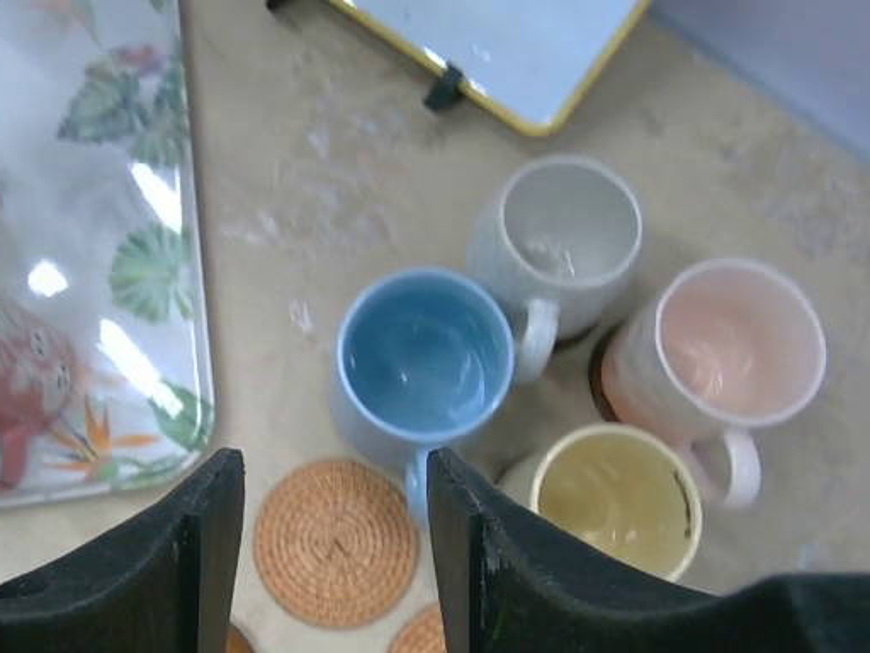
Q1. A point further along the ray from the off-white cup near <558, 240> past the light blue cup near <425, 346> lies on which side of the light blue cup near <425, 346>, left or right?
A1. Left

Q2. Hauling the light blue cup near <425, 346> over to the yellow cup near <610, 483>, which side of the light blue cup near <425, 346> is the leading side, left or right?
A2. Right

